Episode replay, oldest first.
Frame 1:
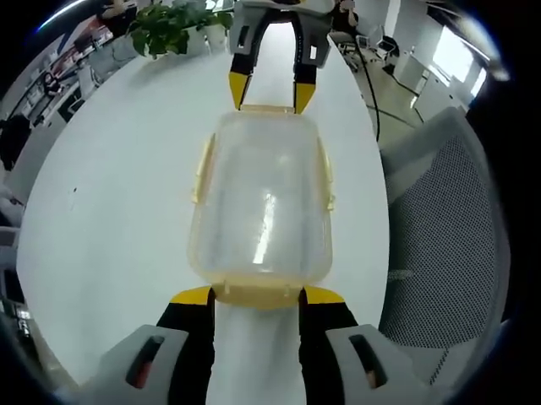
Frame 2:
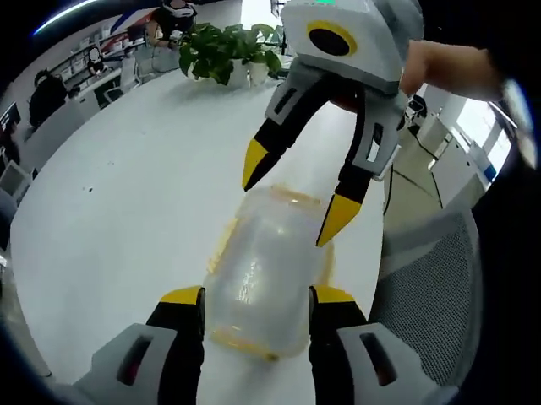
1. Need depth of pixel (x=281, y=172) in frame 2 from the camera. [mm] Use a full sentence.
The camera is separated from pixel (x=281, y=172) in frame 2 by 335 millimetres.
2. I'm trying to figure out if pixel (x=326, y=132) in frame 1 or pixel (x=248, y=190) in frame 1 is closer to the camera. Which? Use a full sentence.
Comparing pixel (x=326, y=132) in frame 1 and pixel (x=248, y=190) in frame 1, the smaller distance from the camera belongs to pixel (x=248, y=190) in frame 1.
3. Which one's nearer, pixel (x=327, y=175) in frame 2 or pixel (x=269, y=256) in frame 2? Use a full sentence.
Looking at pixel (x=327, y=175) in frame 2 and pixel (x=269, y=256) in frame 2, what sits nearer the lens is pixel (x=269, y=256) in frame 2.
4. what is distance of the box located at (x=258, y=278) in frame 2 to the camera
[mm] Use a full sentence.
The estimated depth of the box located at (x=258, y=278) in frame 2 from the camera is 222 millimetres.
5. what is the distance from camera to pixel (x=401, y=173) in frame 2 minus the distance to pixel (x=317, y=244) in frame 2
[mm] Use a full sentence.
Pixel (x=401, y=173) in frame 2 is more remote from the camera than pixel (x=317, y=244) in frame 2 by 1575 millimetres.
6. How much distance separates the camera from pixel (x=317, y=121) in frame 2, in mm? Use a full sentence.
By my estimate, pixel (x=317, y=121) in frame 2 is 473 millimetres from the camera.
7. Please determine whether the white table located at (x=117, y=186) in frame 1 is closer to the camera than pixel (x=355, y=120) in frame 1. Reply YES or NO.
YES
